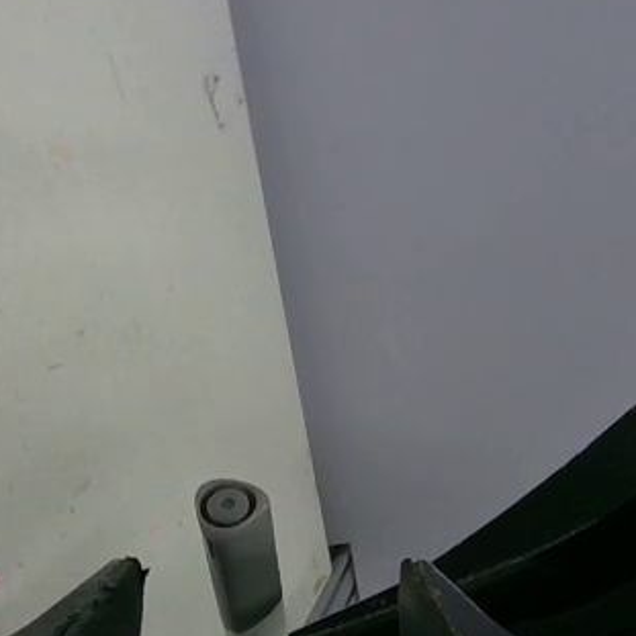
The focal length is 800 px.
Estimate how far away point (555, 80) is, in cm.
69.2
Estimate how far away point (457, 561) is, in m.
0.198
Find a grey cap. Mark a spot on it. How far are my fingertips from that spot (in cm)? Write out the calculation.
Where the fingertips would meet: pixel (281, 569), depth ≈ 14.8 cm
Grey cap: pixel (238, 551), depth ≈ 13.0 cm
Ahead = object depth - fingertip depth = 13.0 - 14.8 = -1.8 cm
Right of the fingertips ≈ -0.6 cm
Down from the fingertips ≈ -0.6 cm
Distance = √(ahead² + right² + down²) = √((-1.8)² + (-0.6)² + (-0.6)²) = 2.0 cm
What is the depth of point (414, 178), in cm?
73.9
